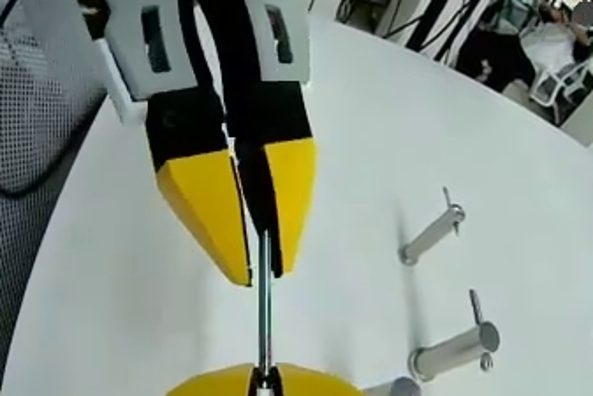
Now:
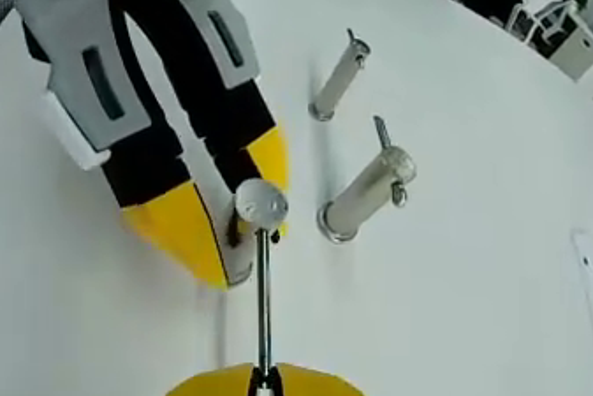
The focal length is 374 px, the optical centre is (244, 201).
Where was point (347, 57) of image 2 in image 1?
[442, 221]
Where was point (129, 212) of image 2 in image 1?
moved
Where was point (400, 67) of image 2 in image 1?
[465, 192]
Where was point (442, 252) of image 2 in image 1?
[495, 374]
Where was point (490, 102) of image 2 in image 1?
[534, 213]
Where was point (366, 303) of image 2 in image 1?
out of view
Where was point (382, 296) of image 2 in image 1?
out of view
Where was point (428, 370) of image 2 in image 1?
out of view
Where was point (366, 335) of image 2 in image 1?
out of view
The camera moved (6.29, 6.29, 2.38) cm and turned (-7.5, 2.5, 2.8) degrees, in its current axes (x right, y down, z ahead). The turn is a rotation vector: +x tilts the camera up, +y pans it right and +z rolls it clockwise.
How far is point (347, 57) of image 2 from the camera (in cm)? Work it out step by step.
Match in image 1: (442, 221)
Lens distortion: too large to triangulate
Depth ≈ 20.7 cm
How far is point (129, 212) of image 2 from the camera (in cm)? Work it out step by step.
Match in image 1: it moved, so can't triangulate
Depth ≈ 12.4 cm
